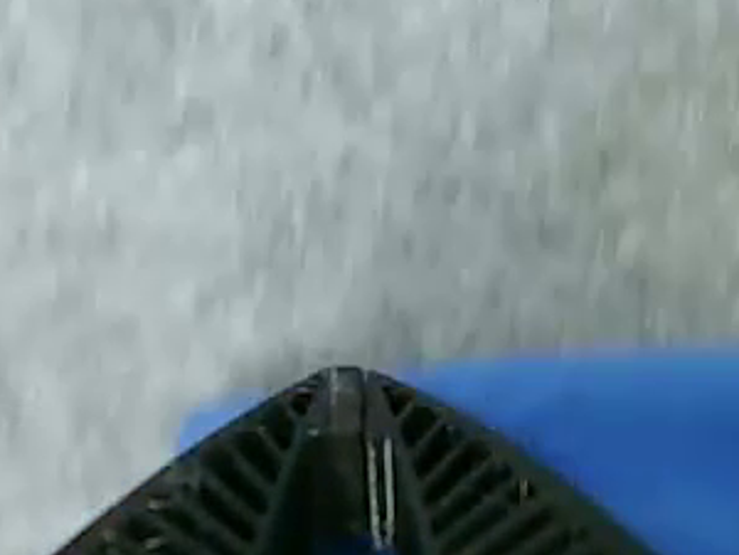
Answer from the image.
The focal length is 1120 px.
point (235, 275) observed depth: 0.13 metres.
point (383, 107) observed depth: 0.13 metres.
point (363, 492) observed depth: 0.12 metres.
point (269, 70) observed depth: 0.13 metres.
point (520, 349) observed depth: 0.13 metres.
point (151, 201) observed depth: 0.13 metres.
